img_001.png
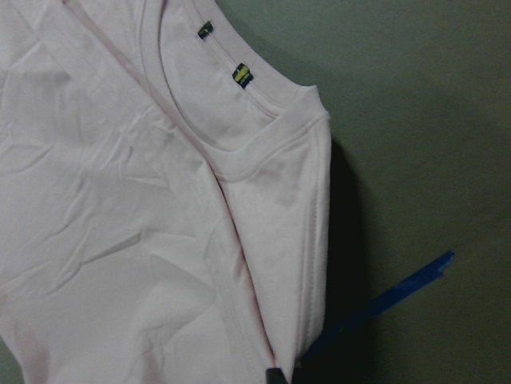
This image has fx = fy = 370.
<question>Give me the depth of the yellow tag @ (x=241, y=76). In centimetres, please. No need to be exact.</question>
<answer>26</answer>
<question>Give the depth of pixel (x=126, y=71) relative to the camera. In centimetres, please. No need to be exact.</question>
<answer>29</answer>
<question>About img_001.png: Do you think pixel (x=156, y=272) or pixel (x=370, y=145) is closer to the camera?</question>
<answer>pixel (x=370, y=145)</answer>
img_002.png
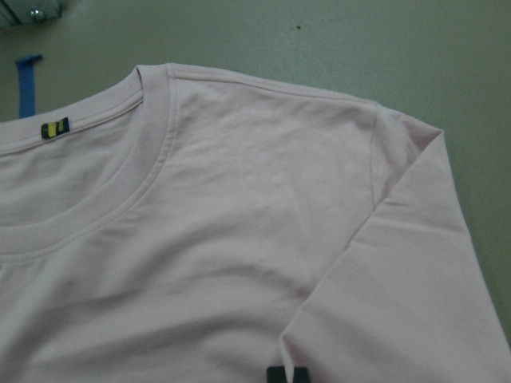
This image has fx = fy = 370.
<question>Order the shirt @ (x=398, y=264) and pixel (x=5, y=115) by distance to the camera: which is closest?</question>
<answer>shirt @ (x=398, y=264)</answer>
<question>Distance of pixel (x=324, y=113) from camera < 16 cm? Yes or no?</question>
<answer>no</answer>
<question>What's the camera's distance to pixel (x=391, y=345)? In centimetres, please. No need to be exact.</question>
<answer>17</answer>
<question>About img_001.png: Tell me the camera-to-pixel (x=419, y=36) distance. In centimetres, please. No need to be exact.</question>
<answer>23</answer>
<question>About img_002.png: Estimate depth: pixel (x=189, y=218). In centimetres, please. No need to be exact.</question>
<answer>21</answer>
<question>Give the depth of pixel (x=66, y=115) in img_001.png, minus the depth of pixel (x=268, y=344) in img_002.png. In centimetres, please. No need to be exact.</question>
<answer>14</answer>
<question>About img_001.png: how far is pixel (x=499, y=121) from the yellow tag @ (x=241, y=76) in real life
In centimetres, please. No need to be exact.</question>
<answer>16</answer>
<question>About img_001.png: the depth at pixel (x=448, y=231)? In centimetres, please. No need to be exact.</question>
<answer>23</answer>
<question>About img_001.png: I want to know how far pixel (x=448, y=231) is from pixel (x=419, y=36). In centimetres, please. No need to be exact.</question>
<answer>12</answer>
